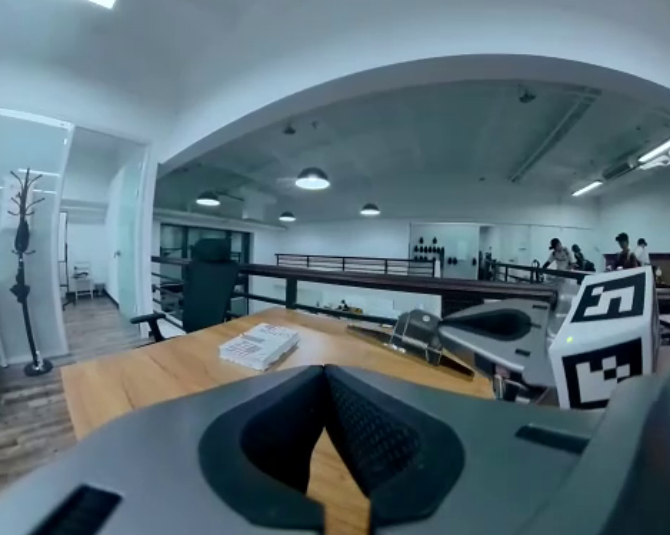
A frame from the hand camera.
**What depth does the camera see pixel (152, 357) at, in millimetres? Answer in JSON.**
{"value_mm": 536}

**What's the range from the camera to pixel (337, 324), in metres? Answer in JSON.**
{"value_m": 1.042}

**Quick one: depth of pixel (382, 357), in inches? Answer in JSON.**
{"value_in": 28.2}

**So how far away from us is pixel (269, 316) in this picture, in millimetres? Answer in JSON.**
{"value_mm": 1110}

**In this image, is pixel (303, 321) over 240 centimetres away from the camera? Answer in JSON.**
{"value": false}

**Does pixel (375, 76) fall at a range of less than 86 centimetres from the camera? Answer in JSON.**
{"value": false}

